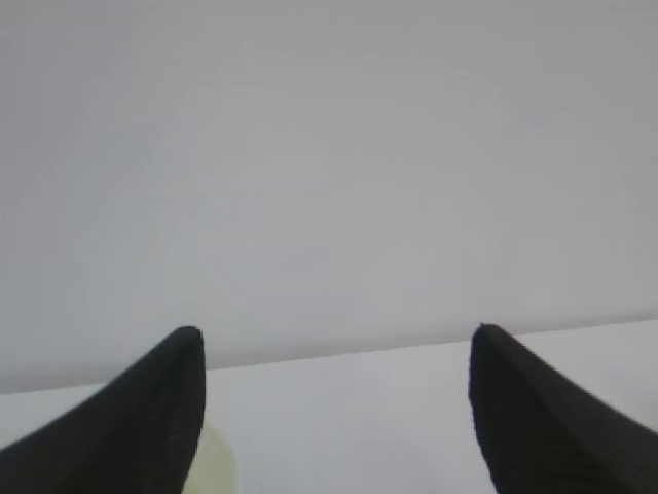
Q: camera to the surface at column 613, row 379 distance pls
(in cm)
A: 54.8
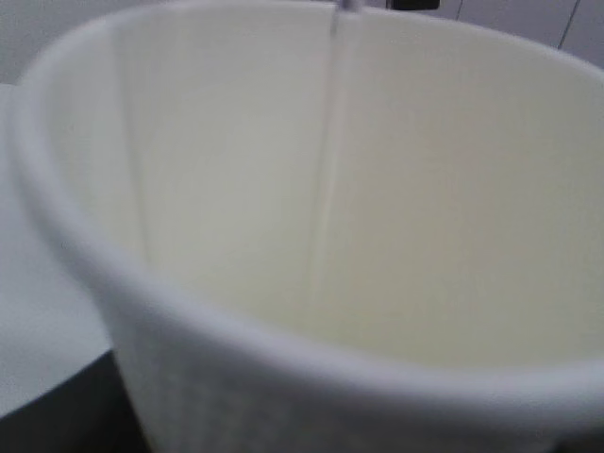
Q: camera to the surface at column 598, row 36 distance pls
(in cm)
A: 156.9
